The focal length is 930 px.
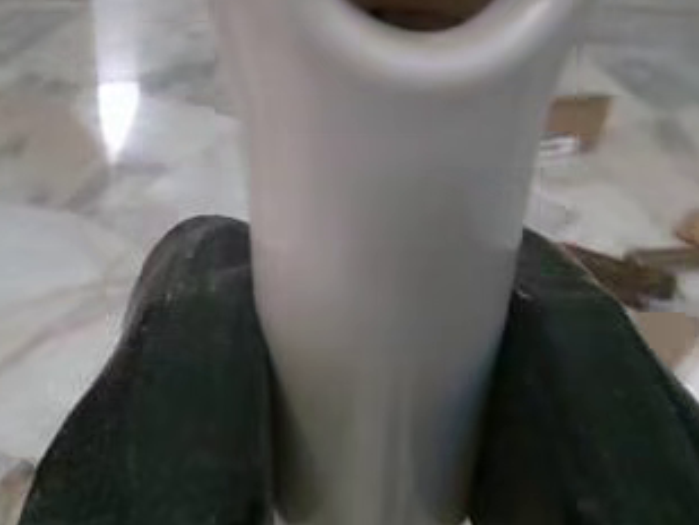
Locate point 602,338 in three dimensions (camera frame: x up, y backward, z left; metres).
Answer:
(-0.006, -0.073, -0.020)

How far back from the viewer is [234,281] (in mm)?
75

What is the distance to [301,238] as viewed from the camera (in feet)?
0.213

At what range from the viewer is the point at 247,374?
0.068 m

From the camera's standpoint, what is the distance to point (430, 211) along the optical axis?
0.203ft

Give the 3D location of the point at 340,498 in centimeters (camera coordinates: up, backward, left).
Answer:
(-2.1, -8.2, 0.1)

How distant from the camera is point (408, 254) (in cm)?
6.4

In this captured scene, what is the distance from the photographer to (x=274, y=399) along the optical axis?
77 millimetres

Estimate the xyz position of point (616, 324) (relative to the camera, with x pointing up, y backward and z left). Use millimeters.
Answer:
(-5, -75, -21)

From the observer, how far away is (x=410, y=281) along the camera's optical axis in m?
0.065

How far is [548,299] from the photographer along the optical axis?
0.077 metres

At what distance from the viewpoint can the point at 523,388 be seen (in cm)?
7.4
